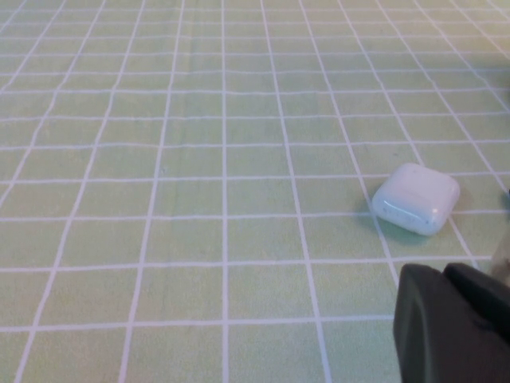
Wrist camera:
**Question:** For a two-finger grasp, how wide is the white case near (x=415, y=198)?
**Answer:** I'd put it at 4.3 cm.

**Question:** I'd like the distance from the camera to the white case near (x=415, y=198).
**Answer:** It's 29.3 cm away.

